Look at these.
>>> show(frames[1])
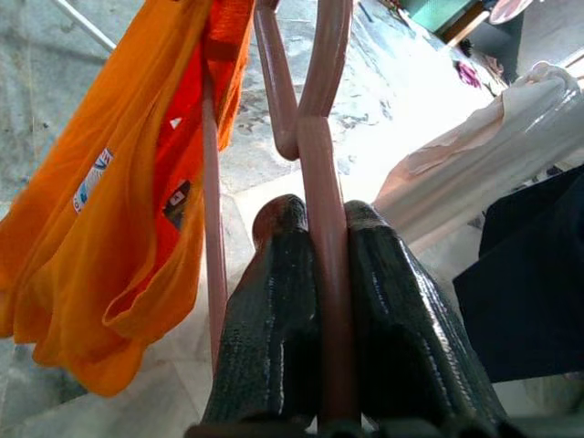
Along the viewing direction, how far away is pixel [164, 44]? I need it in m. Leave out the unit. 0.198
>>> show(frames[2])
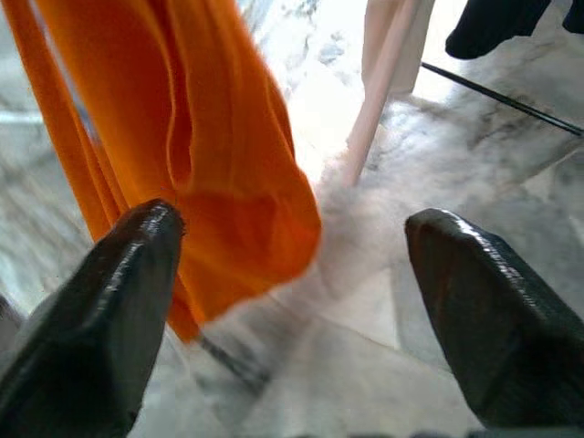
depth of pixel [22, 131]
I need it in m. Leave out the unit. 0.943
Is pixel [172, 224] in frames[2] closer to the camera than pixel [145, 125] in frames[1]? yes
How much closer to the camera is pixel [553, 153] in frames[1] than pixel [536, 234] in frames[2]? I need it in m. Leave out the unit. 0.370
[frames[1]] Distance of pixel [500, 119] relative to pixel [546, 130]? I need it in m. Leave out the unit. 0.055
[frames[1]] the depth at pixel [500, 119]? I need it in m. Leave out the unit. 0.465
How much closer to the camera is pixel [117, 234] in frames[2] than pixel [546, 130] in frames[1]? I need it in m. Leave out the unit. 0.381
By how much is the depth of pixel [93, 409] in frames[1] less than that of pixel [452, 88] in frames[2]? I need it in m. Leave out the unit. 0.409
